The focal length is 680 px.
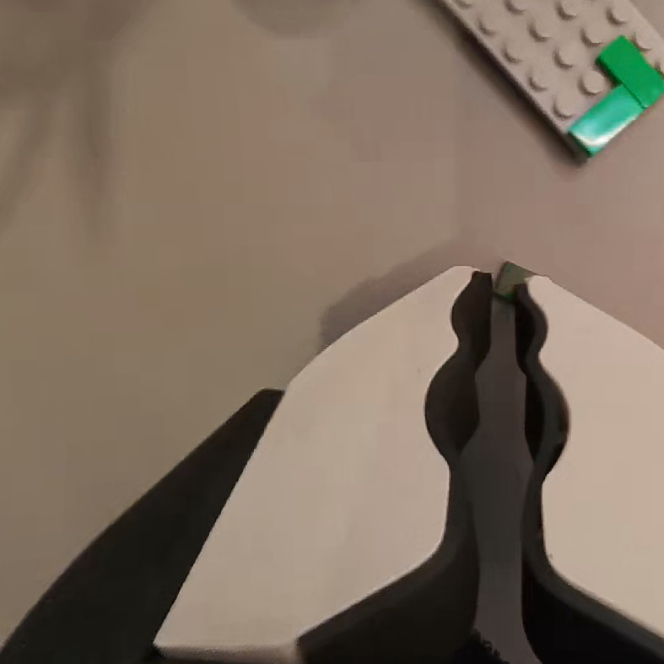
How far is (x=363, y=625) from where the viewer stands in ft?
0.218

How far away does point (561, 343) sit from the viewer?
0.323 ft

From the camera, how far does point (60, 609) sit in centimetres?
7.5

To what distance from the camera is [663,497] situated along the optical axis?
0.235 feet

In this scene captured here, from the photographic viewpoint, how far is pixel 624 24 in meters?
0.141

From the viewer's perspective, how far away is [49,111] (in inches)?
6.69

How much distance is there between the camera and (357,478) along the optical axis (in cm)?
8.3
